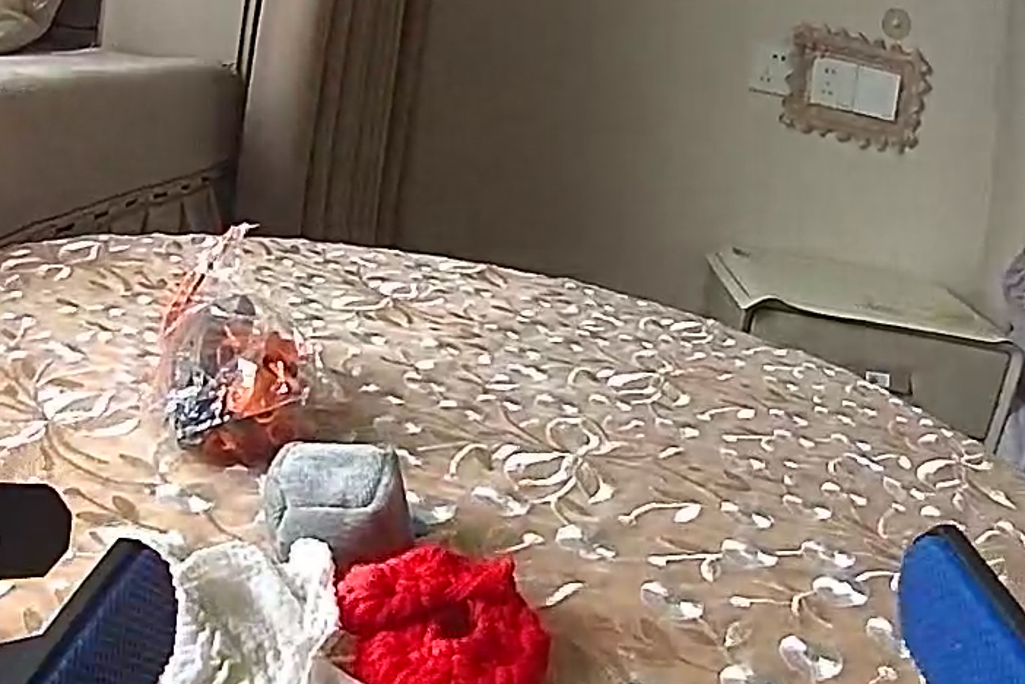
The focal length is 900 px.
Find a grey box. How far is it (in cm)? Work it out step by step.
Position in the image: (333, 493)
Endpoints: (260, 504), (409, 508)
Size in pixels = √((409 - 260)² + (508 - 504)²) = 149 px
True size ≈ 5.4 cm
Distance from the camera = focal length × true size / size in pixels = 900 × 5.4 / 149 = 32.6 cm
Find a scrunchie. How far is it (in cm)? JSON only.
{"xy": [444, 643], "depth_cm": 25.2}
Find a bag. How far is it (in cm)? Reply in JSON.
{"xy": [231, 364], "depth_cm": 37.6}
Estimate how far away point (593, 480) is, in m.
0.418
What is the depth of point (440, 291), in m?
0.683
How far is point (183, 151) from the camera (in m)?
1.016
